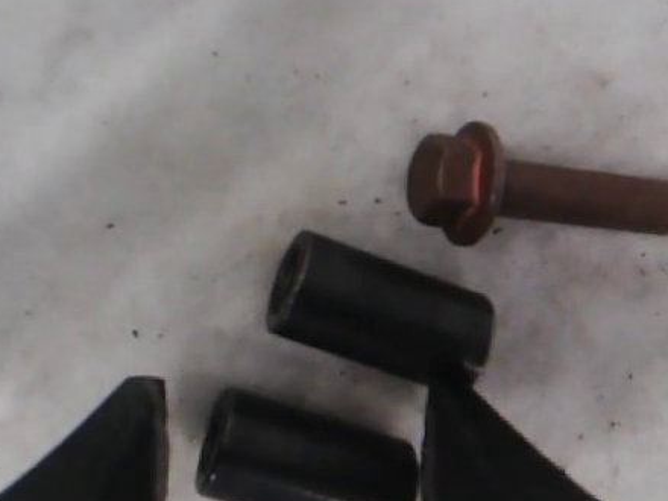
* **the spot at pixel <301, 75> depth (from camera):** 12 cm
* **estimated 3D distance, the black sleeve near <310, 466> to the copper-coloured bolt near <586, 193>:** 6 cm
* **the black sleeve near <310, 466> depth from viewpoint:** 12 cm
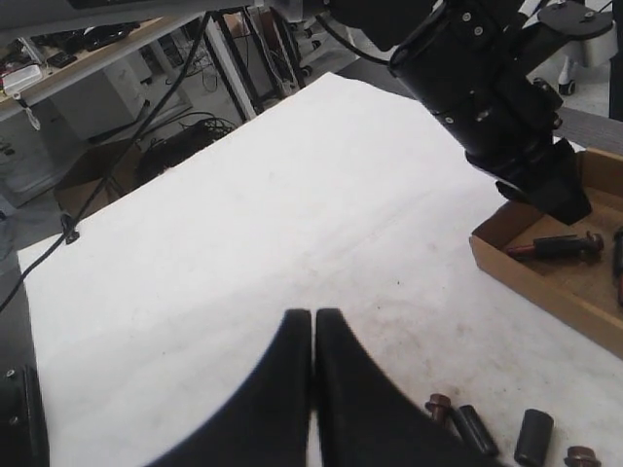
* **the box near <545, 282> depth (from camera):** 36 cm
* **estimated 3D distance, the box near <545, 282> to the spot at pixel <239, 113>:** 224 cm
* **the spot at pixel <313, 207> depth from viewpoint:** 59 cm
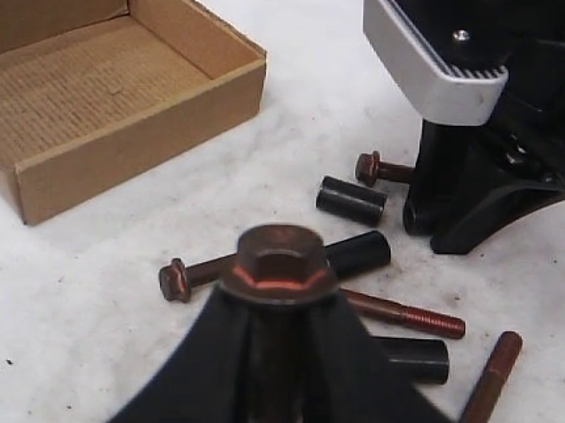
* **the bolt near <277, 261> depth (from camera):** 11 cm
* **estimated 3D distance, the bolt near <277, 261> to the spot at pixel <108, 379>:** 19 cm
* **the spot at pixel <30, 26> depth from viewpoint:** 41 cm
